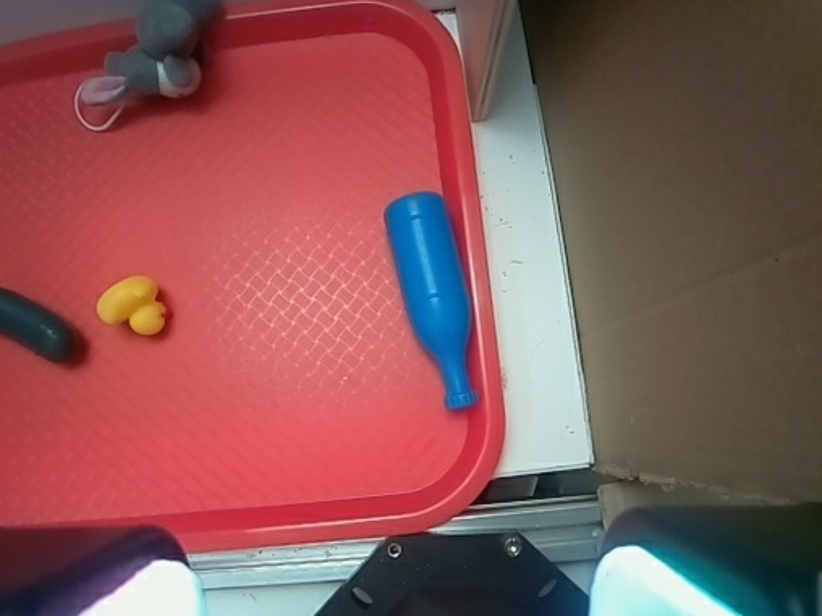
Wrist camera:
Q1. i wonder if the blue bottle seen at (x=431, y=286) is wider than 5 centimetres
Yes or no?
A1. No.

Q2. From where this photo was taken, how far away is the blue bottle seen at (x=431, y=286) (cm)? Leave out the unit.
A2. 27.3

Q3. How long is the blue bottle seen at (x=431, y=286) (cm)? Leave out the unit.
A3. 11.5

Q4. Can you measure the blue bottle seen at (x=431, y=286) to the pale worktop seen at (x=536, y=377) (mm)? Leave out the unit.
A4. 81

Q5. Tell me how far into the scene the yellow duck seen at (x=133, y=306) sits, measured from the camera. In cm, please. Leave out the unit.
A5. 28.8

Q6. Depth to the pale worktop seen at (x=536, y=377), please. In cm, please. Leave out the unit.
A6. 29.9

